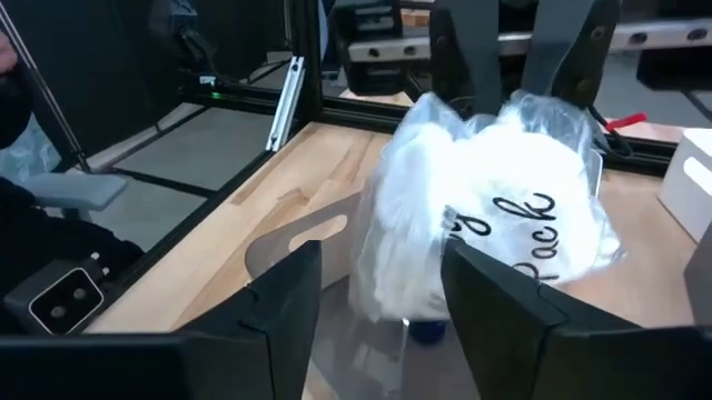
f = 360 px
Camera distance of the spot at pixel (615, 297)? Roughly 31.7 cm.
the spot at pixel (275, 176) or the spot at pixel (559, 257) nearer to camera The spot at pixel (559, 257).
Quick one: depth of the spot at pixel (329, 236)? Roughly 30.3 cm.
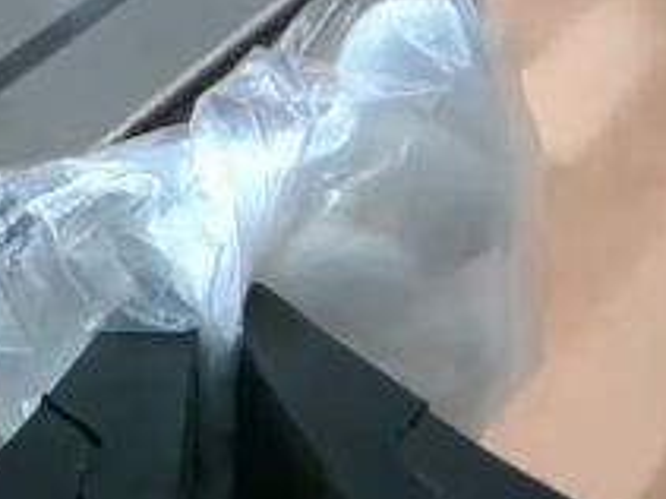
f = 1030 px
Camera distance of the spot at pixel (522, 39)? Roughly 52.0 cm.
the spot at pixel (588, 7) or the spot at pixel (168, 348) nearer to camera The spot at pixel (168, 348).
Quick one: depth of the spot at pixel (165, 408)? Roughly 7.6 cm.
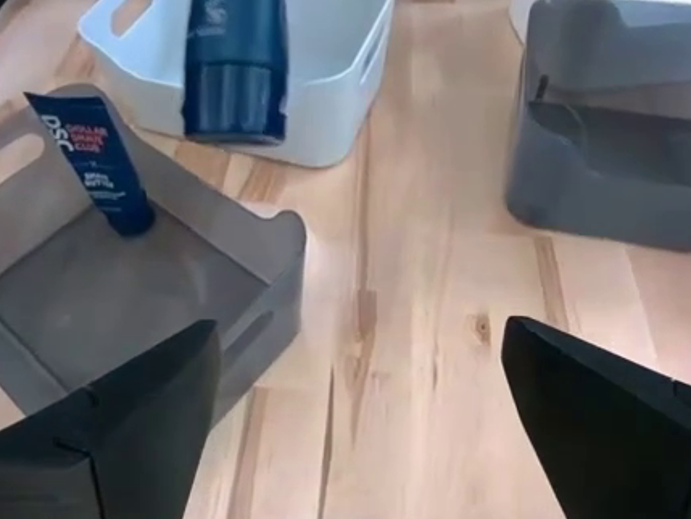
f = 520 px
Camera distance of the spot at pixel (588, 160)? Roughly 37.1 cm.
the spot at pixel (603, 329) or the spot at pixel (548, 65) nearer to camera The spot at pixel (603, 329).
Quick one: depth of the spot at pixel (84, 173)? Roughly 29.6 cm.
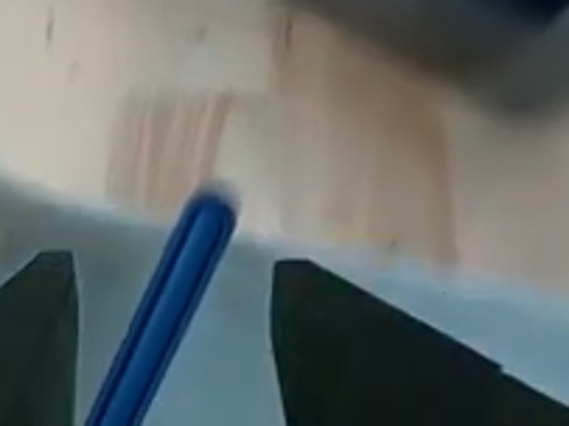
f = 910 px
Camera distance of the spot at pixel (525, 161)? Roughly 24.8 cm.
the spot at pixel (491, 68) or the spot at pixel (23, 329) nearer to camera The spot at pixel (23, 329).
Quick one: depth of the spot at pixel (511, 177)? Roughly 24.7 cm.
